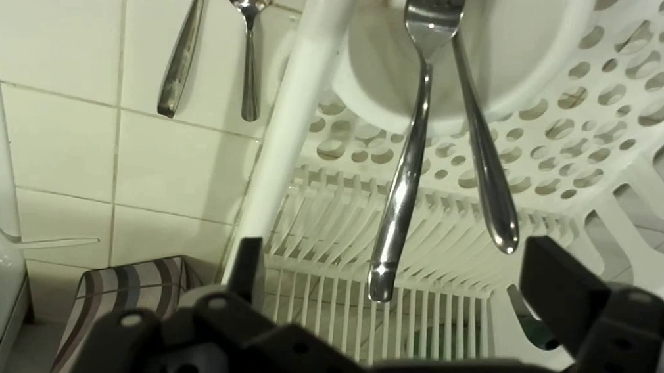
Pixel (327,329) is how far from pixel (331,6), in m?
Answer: 0.404m
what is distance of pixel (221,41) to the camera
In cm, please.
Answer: 32.7cm
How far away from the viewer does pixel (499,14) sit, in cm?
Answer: 24.7cm
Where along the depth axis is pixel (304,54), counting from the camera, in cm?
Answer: 20.3cm
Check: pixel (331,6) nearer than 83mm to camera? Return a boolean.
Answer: False
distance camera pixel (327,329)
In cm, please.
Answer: 52.0cm
